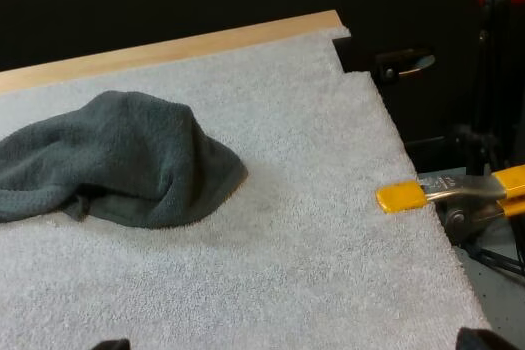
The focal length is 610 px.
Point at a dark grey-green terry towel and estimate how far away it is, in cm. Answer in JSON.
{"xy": [129, 160], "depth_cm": 46.1}
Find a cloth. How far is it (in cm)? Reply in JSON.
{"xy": [291, 321], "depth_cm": 38.9}
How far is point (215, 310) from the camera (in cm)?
40.1
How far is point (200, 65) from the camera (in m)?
0.598
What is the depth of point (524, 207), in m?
0.478
